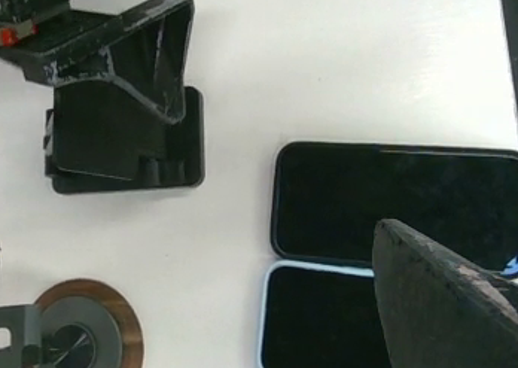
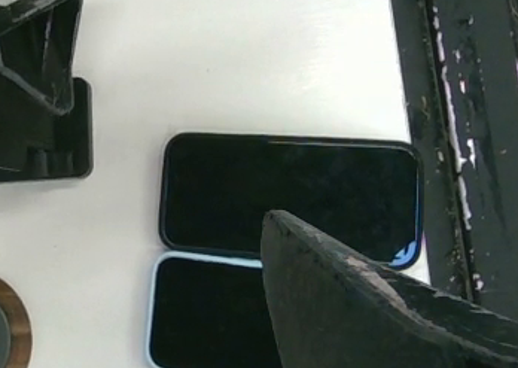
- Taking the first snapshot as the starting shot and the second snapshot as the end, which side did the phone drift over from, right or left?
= right
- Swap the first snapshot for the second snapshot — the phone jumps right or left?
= left
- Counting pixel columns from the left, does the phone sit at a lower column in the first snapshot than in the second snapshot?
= no
